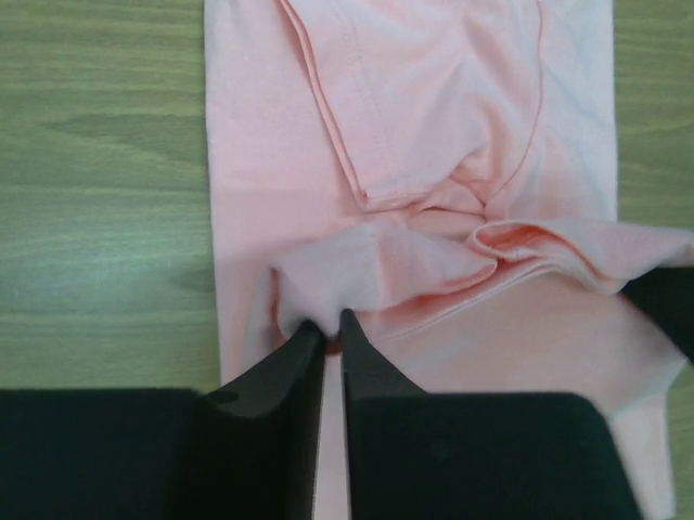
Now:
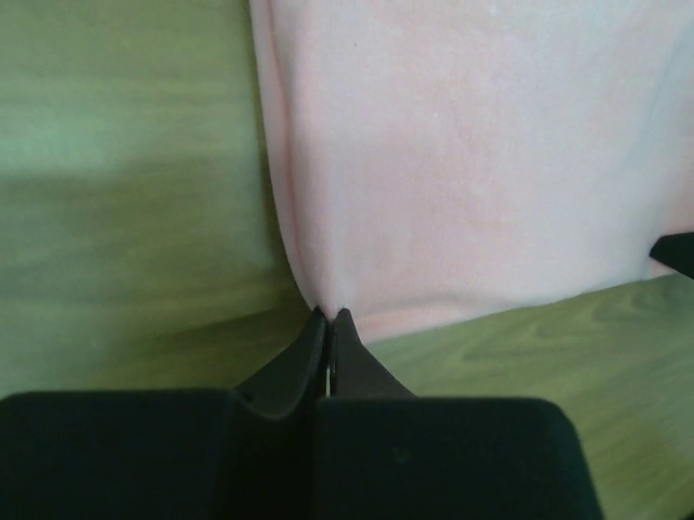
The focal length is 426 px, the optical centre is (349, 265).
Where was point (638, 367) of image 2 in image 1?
out of view
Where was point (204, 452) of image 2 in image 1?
on the gripper
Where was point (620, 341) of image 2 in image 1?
out of view
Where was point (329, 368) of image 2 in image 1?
on the gripper
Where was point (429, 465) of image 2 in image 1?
on the gripper
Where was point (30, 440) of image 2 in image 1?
on the gripper
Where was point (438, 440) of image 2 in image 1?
on the gripper
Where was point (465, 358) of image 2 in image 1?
out of view
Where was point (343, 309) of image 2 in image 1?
on the gripper
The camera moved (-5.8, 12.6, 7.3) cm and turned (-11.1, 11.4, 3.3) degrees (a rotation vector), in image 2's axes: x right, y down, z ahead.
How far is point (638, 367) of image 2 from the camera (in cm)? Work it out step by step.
In image 1: out of view, so can't triangulate
Depth by eye ≈ 26.5 cm
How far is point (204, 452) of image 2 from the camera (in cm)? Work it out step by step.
In image 1: it moves with the camera, so can't triangulate
Depth by eye ≈ 3.3 cm
